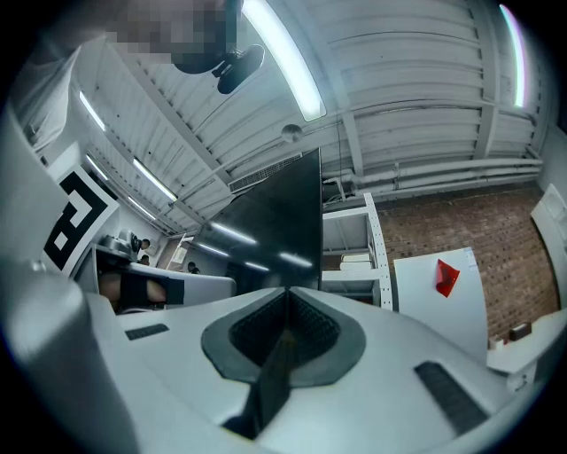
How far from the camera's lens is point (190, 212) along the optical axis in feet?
10.386

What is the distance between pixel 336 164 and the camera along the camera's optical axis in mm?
1606

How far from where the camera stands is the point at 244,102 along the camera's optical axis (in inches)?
45.70

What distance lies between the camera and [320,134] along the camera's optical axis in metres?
1.348

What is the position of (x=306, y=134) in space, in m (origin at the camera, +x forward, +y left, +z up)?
(1.380, -0.233, 1.037)

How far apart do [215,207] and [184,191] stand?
832 mm

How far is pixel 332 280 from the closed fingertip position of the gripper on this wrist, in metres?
0.646

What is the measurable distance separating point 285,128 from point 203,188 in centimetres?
224.3

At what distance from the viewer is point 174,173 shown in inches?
86.18

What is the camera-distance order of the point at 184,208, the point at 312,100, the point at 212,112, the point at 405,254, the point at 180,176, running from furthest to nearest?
the point at 184,208 > the point at 180,176 > the point at 212,112 > the point at 405,254 > the point at 312,100

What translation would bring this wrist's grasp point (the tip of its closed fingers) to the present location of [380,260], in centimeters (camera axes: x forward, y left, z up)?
(47.3, -47.8, -13.3)

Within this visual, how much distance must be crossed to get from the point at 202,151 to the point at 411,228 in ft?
9.312

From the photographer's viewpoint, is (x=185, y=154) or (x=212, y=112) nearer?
(x=212, y=112)

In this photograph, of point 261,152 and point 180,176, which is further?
point 180,176

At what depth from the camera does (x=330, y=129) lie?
128.0cm

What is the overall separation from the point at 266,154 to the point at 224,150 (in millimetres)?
643

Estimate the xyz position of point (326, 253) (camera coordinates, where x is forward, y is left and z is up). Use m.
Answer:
(1.380, -0.423, -0.320)

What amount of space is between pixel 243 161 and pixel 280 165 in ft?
2.269

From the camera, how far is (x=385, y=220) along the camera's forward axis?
132.4cm

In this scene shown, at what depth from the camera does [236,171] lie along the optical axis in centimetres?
201.1

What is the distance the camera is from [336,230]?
41.85 inches

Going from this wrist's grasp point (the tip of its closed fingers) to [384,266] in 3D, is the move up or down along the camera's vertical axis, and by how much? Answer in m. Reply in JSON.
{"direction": "down", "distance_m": 0.159}

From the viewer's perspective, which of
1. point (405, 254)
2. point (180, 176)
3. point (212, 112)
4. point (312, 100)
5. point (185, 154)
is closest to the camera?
point (312, 100)

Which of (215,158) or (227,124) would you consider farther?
(215,158)

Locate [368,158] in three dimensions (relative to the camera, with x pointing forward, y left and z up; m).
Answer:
(1.416, -1.021, 0.810)

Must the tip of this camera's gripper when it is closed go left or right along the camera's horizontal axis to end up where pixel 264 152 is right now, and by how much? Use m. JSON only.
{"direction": "left", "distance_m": 0.299}

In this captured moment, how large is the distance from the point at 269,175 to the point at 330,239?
3.516 feet
